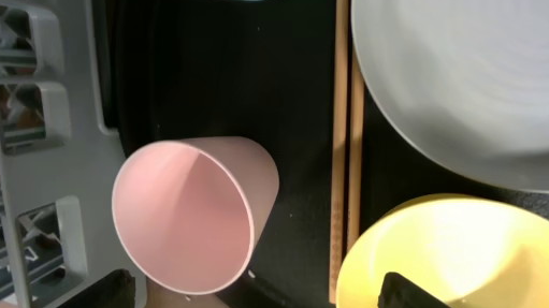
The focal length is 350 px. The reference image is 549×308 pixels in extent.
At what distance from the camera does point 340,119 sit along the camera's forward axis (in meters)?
0.210

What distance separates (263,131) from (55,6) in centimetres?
14.0

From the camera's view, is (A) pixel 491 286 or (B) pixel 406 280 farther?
(A) pixel 491 286

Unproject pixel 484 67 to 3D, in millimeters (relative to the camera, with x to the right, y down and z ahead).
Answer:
(109, -45, 188)

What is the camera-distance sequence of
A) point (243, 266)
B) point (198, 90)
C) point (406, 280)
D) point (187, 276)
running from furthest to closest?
point (198, 90)
point (187, 276)
point (243, 266)
point (406, 280)

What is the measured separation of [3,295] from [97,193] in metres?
0.099

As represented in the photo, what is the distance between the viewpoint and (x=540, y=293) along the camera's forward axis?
7.50 inches

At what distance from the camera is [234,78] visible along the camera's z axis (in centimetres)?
22.8

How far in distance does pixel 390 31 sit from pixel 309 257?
0.490 feet

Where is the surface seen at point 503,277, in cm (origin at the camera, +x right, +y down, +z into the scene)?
(13.0, 7.0, 20.3)

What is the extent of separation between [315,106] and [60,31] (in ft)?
0.508

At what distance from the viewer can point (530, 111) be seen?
186 millimetres

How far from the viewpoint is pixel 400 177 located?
212 mm

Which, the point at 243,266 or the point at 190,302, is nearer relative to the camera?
the point at 243,266

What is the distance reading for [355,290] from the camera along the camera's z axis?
19.8cm

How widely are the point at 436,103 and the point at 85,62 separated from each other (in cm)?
20.9

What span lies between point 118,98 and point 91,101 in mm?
18

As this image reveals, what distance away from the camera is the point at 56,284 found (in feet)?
0.702

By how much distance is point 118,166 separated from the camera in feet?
0.806

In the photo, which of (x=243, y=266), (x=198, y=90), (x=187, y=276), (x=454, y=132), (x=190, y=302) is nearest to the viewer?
(x=243, y=266)

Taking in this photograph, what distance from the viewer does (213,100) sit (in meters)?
0.235

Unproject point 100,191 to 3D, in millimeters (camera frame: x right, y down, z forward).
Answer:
(-120, 26, 233)

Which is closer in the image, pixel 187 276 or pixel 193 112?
pixel 187 276
